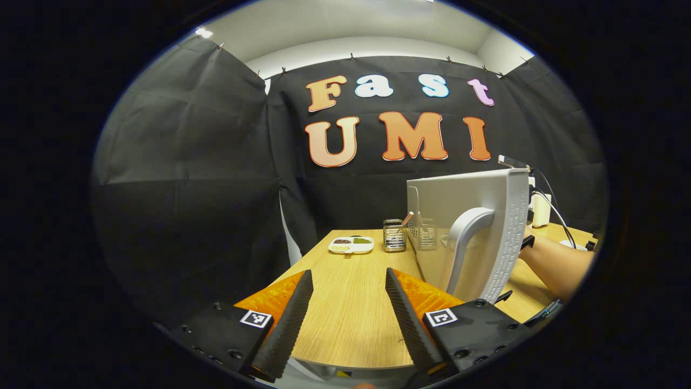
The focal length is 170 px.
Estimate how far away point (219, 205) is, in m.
0.574
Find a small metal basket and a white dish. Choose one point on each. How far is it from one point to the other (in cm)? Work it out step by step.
Small metal basket: at (394, 228), depth ≈ 57.0 cm
White dish: at (356, 247), depth ≈ 58.3 cm
Difference in the image plane ≈ 15.3 cm
Depth difference = 58.3 - 57.0 = 1.3 cm
Straight-line distance = √(difference in the image plane² + depth difference²) = √(15.3² + 1.3²) = 15.4 cm
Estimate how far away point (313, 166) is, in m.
0.989
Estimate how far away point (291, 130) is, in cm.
101.5
